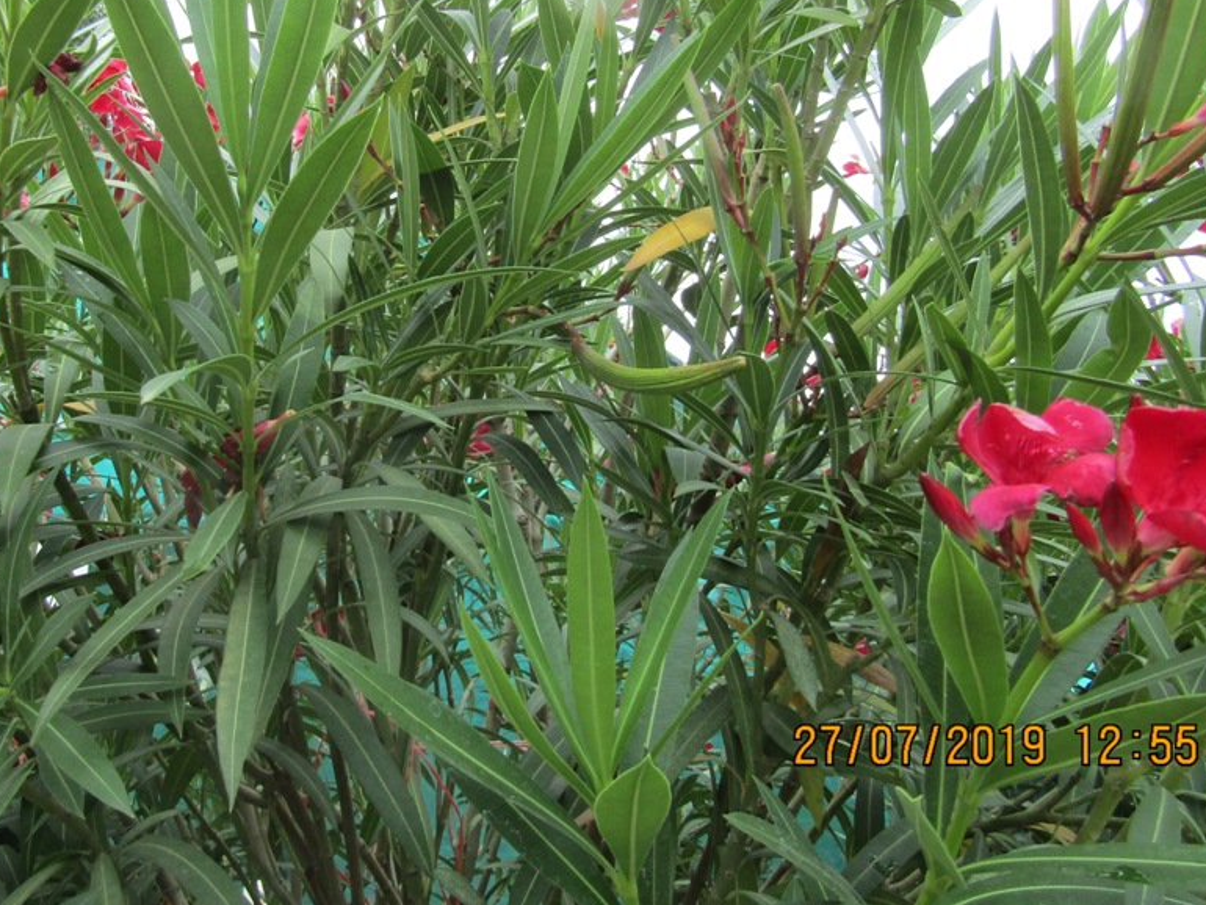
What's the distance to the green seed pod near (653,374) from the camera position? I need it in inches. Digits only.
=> 25
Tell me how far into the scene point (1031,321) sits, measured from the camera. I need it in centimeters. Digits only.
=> 61
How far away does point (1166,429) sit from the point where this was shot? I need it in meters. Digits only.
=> 0.49
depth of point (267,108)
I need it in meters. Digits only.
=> 0.58
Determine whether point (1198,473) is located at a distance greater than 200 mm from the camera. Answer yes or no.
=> yes
